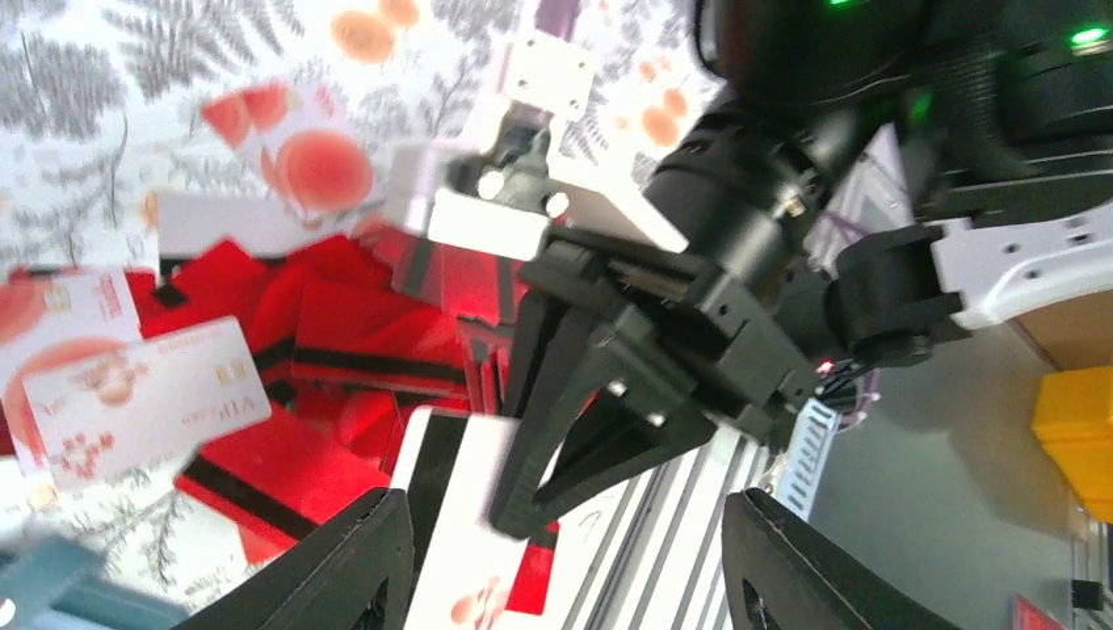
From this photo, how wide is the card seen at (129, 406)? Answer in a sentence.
I'd estimate 2.1 inches.
